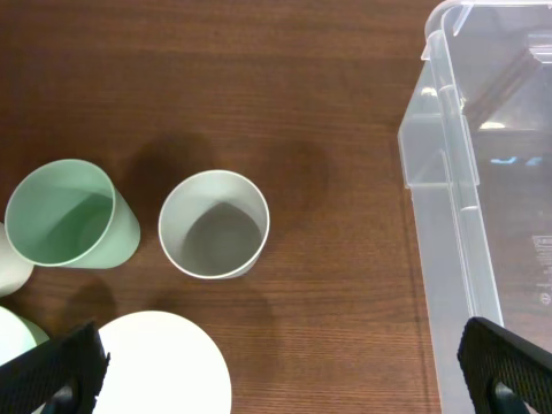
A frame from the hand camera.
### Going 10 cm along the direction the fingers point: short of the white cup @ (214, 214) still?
Yes

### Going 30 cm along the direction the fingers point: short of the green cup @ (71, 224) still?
No

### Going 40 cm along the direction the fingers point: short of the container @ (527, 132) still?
No

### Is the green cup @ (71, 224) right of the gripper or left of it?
Left

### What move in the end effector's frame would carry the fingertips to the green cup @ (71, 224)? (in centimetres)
Left: 18.7 cm, down: 8.3 cm, forward: 21.2 cm

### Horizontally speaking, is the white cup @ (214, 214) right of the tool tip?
No

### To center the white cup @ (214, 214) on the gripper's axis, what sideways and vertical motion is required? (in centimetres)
Left: 6.5 cm, down: 8.1 cm

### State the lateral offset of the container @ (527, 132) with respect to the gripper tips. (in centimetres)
Right: 24.6 cm

